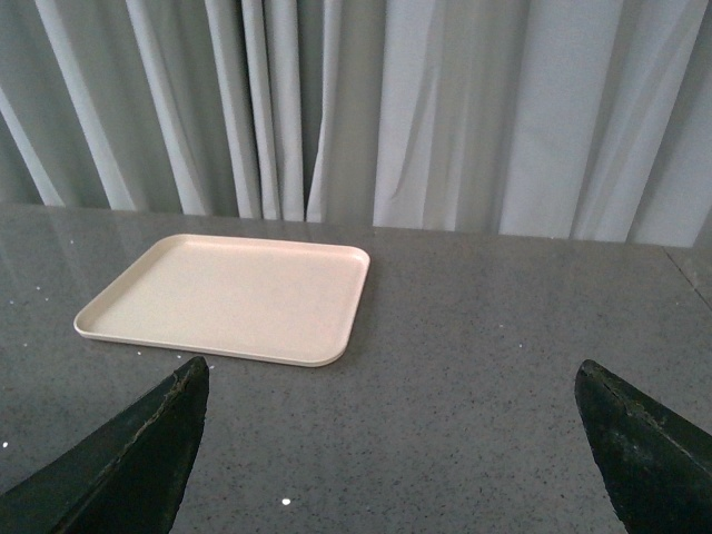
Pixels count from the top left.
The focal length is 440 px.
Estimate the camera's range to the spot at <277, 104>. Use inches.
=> 23.7 inches.
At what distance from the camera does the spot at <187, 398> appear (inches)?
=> 3.4 inches.
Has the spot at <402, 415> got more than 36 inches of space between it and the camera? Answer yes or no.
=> No.
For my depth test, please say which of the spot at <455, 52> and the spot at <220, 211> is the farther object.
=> The spot at <220, 211>.
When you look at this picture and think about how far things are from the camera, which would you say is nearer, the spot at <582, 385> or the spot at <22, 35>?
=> The spot at <582, 385>.
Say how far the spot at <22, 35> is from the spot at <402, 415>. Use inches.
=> 30.1 inches.
